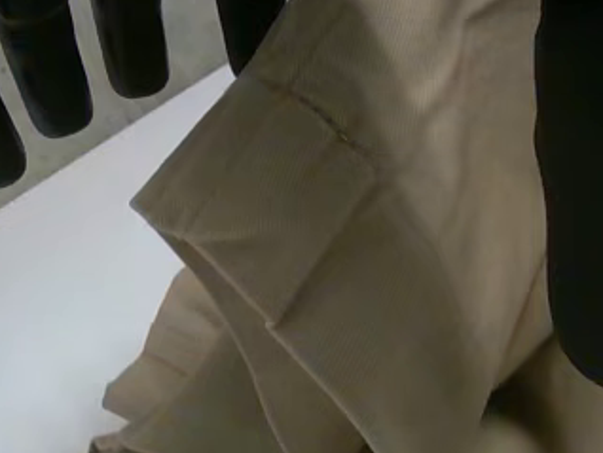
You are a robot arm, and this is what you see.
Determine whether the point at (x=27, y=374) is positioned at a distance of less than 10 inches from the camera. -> no
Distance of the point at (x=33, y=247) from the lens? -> about 19 inches
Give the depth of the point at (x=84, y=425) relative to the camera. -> about 12 inches
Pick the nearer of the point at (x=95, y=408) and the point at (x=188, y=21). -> the point at (x=95, y=408)
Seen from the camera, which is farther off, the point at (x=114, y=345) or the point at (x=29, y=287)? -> the point at (x=29, y=287)
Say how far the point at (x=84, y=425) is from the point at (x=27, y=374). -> about 3 inches
